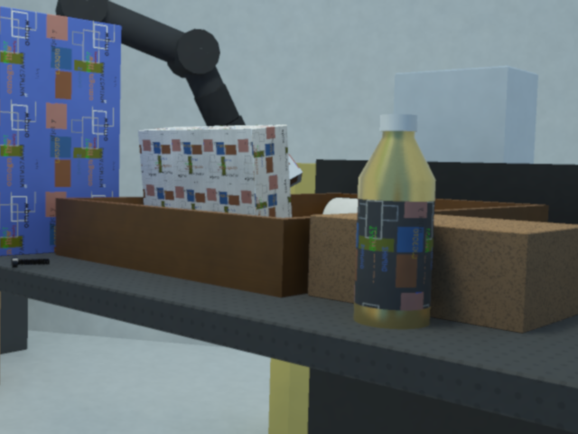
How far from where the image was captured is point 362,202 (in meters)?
0.614

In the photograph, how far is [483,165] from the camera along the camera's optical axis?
5.629 ft

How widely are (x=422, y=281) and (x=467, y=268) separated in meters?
0.048

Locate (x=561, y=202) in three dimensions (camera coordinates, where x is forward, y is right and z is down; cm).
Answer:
(161.3, 56.5, -2.9)

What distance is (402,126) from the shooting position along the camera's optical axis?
0.607 meters

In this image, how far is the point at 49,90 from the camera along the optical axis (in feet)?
3.246

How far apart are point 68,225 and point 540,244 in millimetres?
596

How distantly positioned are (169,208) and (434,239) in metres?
0.316

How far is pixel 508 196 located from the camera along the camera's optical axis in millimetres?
1684

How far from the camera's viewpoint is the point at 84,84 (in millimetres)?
1025

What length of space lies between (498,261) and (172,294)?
302 millimetres

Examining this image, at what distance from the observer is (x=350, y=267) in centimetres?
70.6

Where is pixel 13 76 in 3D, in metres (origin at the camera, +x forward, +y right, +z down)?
(0.953, -0.351, -0.179)

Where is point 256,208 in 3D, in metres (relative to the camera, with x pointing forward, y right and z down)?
(0.909, -0.038, -0.010)

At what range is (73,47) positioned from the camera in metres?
1.010

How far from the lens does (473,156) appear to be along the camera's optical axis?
2068 mm

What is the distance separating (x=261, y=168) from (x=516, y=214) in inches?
15.70

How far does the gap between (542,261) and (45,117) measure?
661 millimetres
